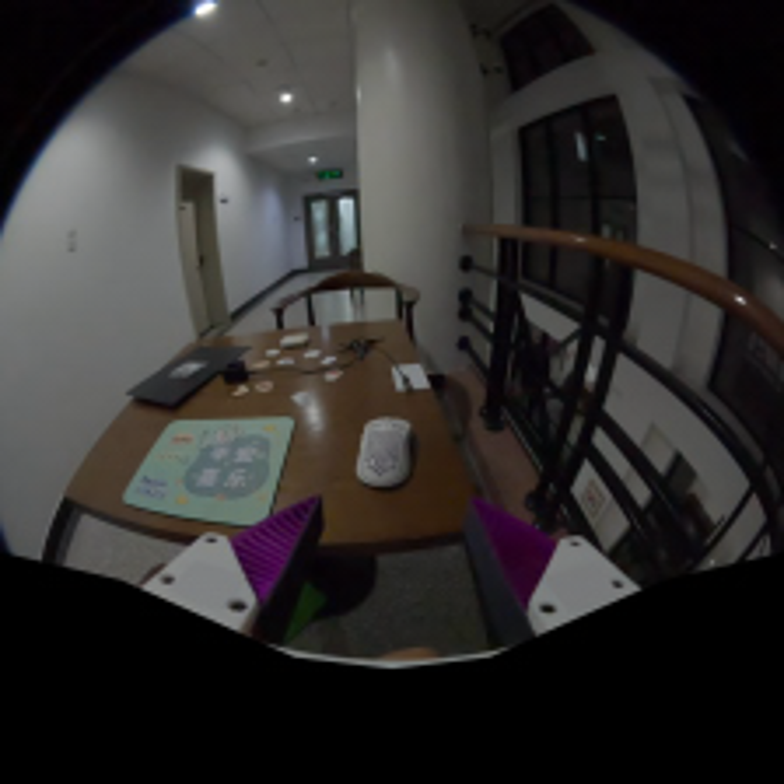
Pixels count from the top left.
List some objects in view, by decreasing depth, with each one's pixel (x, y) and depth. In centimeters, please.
wooden chair: [351, 278]; 148.3 cm
black laptop: [190, 372]; 62.6 cm
small black box: [236, 372]; 59.0 cm
white paper piece: [418, 379]; 58.7 cm
white computer mouse: [386, 442]; 37.7 cm
green mouse pad: [204, 470]; 36.6 cm

